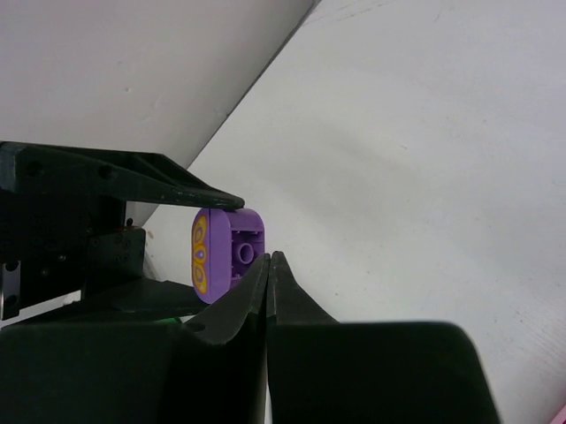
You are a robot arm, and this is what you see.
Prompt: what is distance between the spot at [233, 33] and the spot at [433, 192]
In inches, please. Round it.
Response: 22

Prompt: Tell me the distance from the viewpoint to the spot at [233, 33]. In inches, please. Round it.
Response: 29

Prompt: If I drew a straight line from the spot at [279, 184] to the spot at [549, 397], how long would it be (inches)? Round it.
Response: 17

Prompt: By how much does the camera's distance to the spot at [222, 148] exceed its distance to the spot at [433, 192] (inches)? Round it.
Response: 11

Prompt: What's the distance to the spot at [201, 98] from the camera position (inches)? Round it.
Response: 30

